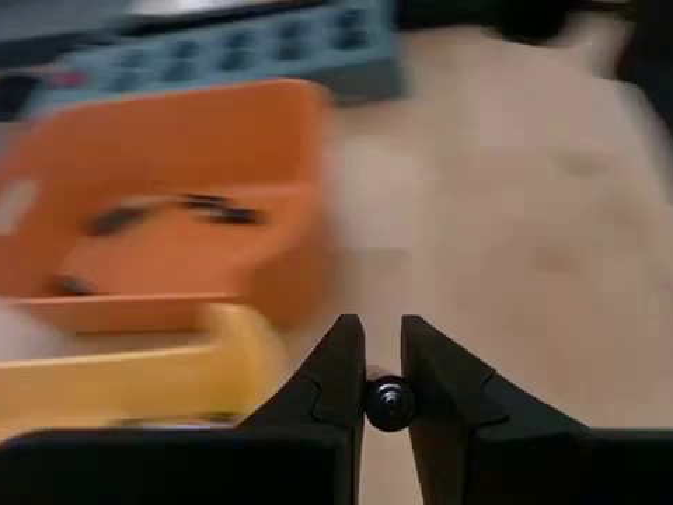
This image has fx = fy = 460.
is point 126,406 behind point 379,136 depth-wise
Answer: no
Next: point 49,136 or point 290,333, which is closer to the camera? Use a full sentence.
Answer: Comparing how far point 49,136 and point 290,333 are from the camera, the nearer is point 290,333.
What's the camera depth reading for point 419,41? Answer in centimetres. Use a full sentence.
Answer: Point 419,41 is at a depth of 43.3 centimeters.
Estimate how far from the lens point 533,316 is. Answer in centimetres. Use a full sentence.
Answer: Measured from the camera, point 533,316 is 23.4 centimeters away.
